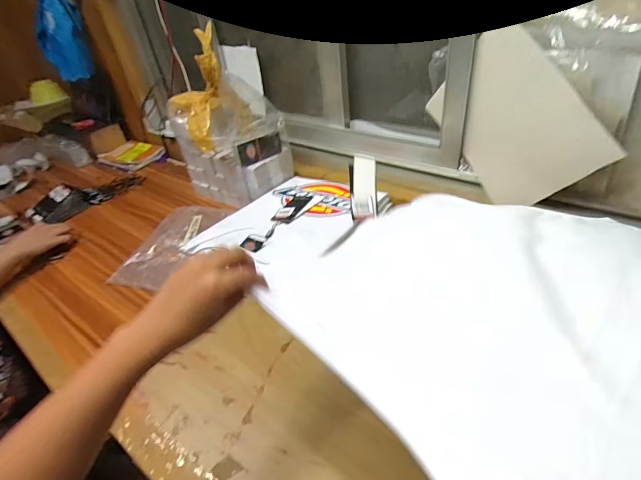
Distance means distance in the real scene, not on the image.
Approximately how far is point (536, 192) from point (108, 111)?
4.622 feet

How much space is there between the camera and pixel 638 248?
400 millimetres

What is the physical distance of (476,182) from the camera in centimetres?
70.9

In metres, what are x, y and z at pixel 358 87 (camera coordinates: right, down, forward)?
(0.085, -0.342, 0.822)

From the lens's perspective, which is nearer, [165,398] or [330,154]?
[165,398]

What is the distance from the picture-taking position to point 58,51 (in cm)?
110.5

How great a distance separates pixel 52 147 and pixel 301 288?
1324 mm

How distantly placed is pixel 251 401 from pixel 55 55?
1.212m

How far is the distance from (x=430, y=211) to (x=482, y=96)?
23.7 cm

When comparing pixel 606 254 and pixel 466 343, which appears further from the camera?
pixel 606 254

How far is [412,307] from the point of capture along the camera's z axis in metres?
0.383

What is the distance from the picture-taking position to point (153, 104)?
1241 millimetres

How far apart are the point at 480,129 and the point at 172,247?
2.219ft

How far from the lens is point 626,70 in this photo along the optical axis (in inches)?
18.85

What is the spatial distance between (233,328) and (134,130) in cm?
101.3

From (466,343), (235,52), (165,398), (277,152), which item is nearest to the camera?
(466,343)

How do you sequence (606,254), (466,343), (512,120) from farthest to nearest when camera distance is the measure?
1. (512,120)
2. (606,254)
3. (466,343)

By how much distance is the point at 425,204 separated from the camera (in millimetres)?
591

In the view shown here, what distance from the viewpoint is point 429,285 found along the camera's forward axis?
0.413 metres

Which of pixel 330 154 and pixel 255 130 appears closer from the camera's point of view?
pixel 255 130

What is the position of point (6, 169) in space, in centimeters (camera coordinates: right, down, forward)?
(-115.6, -26.1, 135.1)

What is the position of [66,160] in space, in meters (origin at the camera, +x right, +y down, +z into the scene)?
(-0.919, -0.287, 1.324)

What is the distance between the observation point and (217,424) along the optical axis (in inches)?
19.07
